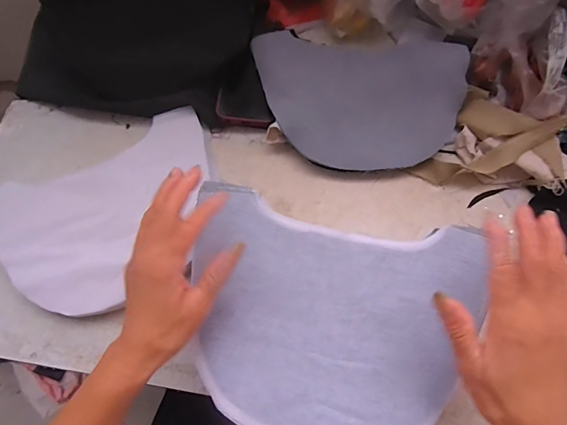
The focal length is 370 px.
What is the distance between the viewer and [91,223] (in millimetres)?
451

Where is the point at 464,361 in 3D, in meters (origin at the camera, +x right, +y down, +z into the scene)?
(0.125, 0.103, 0.236)

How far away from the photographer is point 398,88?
0.464 metres

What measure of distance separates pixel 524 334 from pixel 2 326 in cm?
53.6

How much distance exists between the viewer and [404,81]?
0.465m

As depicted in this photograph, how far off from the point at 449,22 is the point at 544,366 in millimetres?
468

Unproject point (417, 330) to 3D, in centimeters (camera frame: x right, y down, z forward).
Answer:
(11.8, 10.3, 30.4)

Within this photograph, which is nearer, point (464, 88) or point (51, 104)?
point (464, 88)

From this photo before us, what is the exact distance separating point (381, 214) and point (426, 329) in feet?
0.581

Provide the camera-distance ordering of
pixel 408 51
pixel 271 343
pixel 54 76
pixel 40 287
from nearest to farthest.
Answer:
pixel 271 343, pixel 40 287, pixel 408 51, pixel 54 76

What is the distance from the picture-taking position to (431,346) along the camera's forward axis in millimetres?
299

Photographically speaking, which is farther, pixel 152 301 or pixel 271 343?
pixel 271 343

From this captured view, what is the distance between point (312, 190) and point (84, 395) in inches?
12.34

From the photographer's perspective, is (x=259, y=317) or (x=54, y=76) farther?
(x=54, y=76)

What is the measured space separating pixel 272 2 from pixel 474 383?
0.545 metres

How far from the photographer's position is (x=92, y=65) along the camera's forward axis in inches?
20.93

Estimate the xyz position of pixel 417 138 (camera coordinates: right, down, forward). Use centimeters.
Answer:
(16.9, -9.2, 45.4)

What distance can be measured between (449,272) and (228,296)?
0.663ft

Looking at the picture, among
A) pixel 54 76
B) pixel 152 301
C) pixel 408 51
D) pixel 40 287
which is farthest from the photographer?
pixel 54 76

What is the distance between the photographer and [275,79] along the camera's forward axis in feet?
1.591

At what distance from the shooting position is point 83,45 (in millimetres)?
518

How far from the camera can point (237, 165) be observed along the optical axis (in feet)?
1.608

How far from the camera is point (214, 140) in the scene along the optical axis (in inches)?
20.15
